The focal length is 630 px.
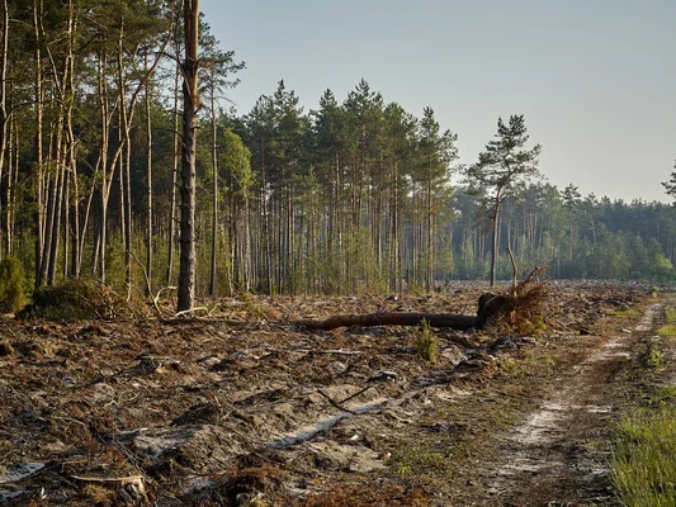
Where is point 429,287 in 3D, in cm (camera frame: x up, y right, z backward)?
(-280, 763, -5222)

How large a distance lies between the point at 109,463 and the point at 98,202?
42889 mm

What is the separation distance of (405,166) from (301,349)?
40046mm

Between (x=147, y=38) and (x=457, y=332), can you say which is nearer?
(x=457, y=332)

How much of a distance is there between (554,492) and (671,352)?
412 inches

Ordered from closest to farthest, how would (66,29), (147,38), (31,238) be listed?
(66,29), (147,38), (31,238)

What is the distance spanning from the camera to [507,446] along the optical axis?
663 cm

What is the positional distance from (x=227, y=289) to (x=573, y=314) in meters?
18.7

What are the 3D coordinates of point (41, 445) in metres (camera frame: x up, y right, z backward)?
(-1.68, -2.60, -5.57)

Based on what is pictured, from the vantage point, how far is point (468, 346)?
1476 centimetres

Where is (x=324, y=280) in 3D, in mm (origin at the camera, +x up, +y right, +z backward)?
(-1986, -1011, -45826)

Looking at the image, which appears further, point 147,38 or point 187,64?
point 147,38

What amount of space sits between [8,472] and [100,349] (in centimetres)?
586

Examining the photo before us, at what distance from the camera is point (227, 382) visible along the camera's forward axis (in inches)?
352

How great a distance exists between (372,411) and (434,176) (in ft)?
141

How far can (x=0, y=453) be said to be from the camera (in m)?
5.21

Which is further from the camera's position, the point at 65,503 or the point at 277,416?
the point at 277,416

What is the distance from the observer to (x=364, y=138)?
47.9 m

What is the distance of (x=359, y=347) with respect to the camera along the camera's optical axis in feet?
44.2

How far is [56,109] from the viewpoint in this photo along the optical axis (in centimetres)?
1935

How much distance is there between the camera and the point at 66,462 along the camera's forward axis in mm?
4895

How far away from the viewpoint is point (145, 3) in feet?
79.4

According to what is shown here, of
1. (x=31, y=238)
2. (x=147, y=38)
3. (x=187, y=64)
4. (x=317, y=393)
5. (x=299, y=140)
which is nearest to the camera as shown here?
(x=317, y=393)
